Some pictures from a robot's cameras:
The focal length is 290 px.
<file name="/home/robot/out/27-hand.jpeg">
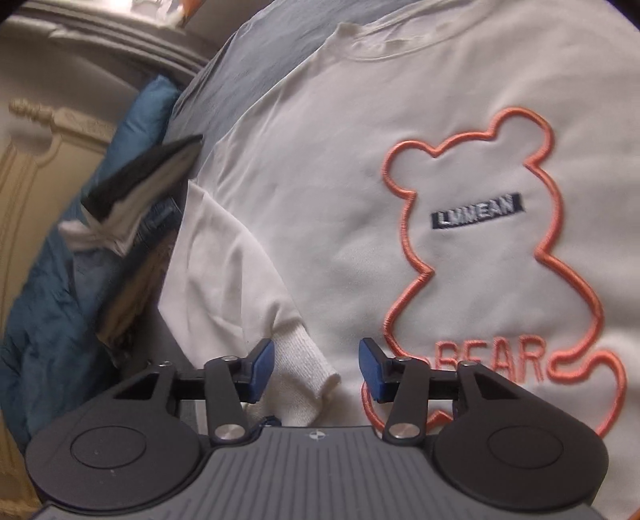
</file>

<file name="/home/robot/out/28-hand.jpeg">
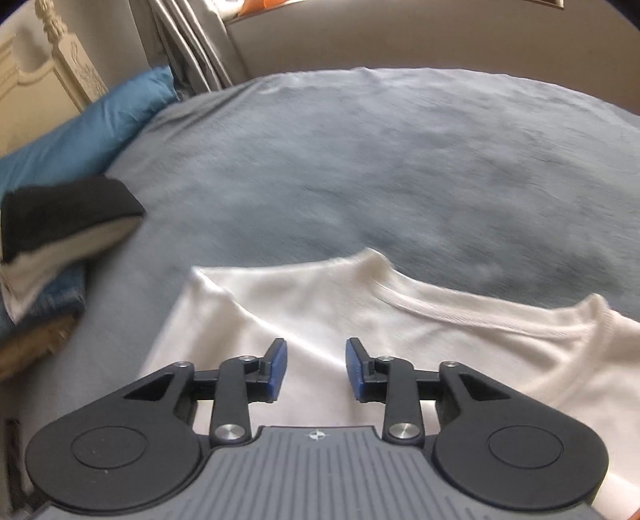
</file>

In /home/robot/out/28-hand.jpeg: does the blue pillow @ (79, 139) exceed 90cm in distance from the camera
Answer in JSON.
{"estimate": false}
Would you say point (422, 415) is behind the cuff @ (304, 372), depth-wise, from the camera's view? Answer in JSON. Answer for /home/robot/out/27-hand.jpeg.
{"estimate": false}
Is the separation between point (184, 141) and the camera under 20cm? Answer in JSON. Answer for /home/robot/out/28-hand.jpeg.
{"estimate": false}
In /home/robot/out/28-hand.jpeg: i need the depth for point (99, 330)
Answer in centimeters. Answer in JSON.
{"estimate_cm": 25.9}
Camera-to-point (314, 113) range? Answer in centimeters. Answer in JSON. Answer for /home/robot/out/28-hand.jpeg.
{"estimate_cm": 36.8}
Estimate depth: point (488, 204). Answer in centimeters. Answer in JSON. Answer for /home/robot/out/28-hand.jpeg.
{"estimate_cm": 21.4}
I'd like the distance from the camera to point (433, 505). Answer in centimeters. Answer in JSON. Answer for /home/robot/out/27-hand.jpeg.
{"estimate_cm": 3.6}
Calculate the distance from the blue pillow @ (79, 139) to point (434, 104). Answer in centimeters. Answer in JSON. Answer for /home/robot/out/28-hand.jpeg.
{"estimate_cm": 72.9}
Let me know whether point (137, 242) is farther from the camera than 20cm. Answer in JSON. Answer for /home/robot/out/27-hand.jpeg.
{"estimate": true}
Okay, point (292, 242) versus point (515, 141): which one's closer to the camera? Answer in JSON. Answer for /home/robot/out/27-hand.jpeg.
{"estimate": "point (515, 141)"}
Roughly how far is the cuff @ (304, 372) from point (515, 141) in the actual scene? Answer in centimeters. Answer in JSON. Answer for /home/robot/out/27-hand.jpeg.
{"estimate_cm": 17.1}
